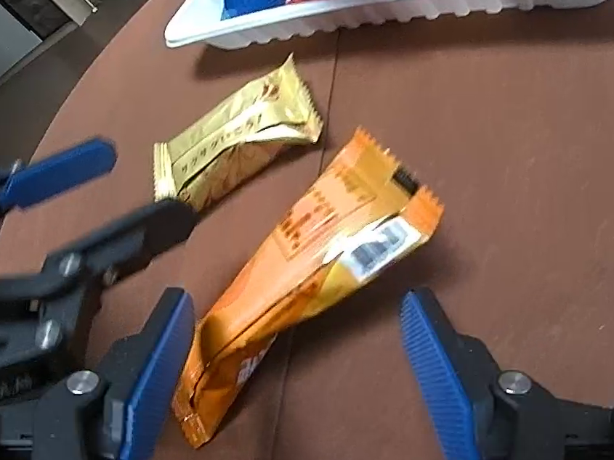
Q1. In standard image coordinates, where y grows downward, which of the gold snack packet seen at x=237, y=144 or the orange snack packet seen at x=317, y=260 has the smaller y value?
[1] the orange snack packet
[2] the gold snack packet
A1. 2

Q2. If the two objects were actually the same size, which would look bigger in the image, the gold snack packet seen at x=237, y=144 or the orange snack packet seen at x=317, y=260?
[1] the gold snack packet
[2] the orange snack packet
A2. 2

